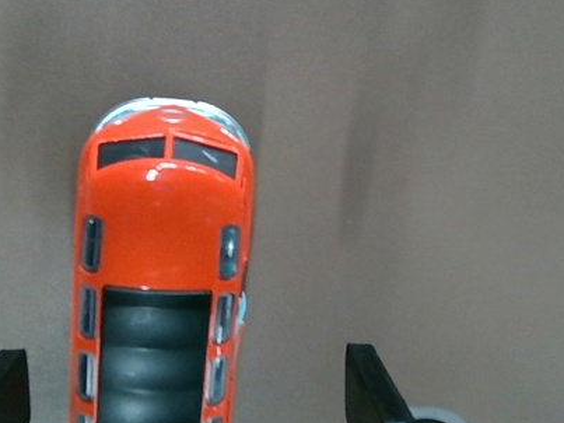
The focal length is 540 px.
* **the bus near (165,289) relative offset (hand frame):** 0.004 m to the left; 0.032 m up; 0.029 m back
